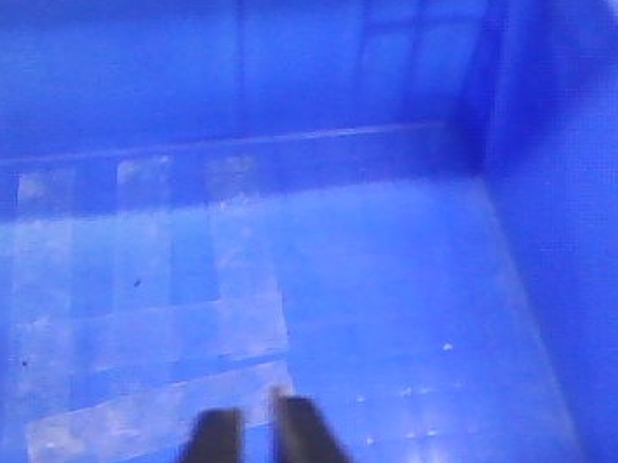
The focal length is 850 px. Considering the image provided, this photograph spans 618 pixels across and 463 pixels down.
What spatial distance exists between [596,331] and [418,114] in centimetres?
16.7

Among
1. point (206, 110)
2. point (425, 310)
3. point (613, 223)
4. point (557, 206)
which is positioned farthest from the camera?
point (206, 110)

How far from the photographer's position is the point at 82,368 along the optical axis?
393 mm

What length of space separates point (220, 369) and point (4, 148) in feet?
0.581

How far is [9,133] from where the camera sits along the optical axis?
0.447 m

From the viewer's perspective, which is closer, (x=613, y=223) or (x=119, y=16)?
(x=613, y=223)

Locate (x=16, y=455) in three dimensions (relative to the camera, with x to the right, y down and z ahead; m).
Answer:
(-0.128, 0.098, 0.366)

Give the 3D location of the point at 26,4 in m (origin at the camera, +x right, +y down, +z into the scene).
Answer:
(-0.129, -0.104, 0.384)

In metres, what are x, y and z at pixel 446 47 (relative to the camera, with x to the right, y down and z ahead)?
(0.070, -0.093, 0.441)

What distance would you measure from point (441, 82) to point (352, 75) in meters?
0.049

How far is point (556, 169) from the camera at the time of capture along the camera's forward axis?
0.383 metres

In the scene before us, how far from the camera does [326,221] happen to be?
0.447 meters

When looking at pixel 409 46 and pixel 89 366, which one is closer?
pixel 89 366

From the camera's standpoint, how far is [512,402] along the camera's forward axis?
15.29 inches

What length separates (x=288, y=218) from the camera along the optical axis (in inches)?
17.59

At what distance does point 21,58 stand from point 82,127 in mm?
55

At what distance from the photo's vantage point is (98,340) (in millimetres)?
402

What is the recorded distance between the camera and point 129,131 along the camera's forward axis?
45.8 centimetres

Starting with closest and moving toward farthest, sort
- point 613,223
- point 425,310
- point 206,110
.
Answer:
point 613,223
point 425,310
point 206,110

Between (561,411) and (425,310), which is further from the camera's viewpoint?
(425,310)

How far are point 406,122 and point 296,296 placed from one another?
0.417 ft

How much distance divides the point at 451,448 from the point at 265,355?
93 millimetres

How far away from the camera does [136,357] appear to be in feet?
1.301
